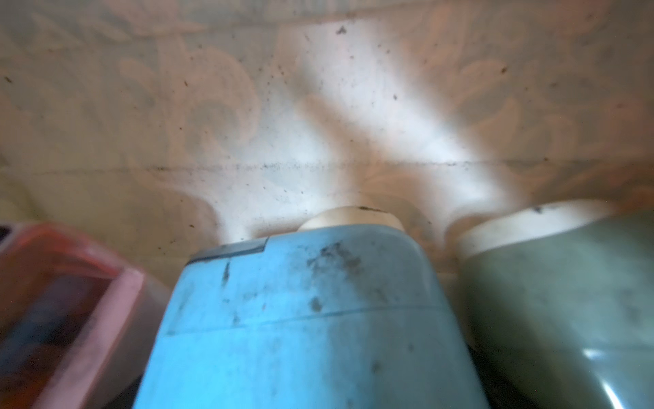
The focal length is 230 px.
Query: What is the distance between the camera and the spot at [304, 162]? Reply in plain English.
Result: The z-distance from the camera to the spot at [304, 162] is 0.092 meters.
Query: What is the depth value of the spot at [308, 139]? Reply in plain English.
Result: Seen from the camera, the spot at [308, 139] lies at a depth of 0.089 meters.
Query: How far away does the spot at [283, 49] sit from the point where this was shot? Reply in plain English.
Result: The estimated depth of the spot at [283, 49] from the camera is 0.080 meters.
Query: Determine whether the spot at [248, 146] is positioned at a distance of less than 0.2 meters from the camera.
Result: Yes
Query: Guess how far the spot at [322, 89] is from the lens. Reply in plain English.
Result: The depth of the spot at [322, 89] is 0.083 meters.
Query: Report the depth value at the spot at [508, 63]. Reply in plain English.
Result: The range from the camera to the spot at [508, 63] is 0.075 meters.
